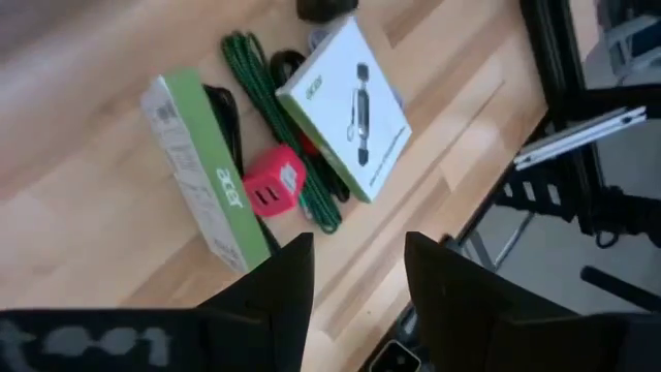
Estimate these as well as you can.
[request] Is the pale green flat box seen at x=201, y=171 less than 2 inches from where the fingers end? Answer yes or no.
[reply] no
